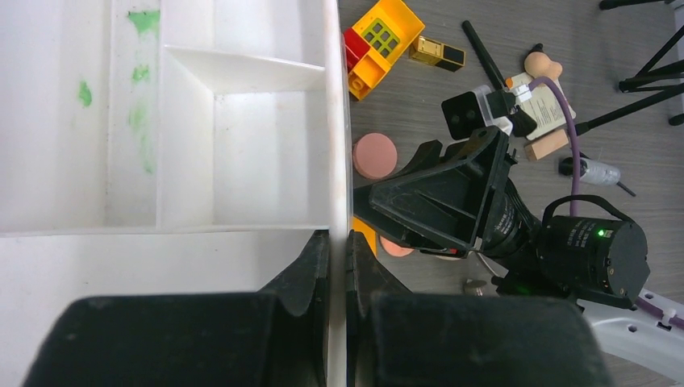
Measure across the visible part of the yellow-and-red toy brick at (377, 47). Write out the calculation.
Real size ≈ 7.0 cm
Edges: (354, 24), (394, 63)
Size in the image = √((394 - 354)² + (63 - 24)²) = 56 px
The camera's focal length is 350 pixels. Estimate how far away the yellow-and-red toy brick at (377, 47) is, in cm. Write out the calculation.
Depth = focal length · real size / size in the image = 350 · 7.0 / 56 = 43.8 cm
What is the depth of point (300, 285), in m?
0.084
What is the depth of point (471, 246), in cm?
24.3
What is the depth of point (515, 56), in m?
0.537
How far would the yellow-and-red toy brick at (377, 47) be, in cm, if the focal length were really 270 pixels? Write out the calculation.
Depth = focal length · real size / size in the image = 270 · 7.0 / 56 = 33.8 cm
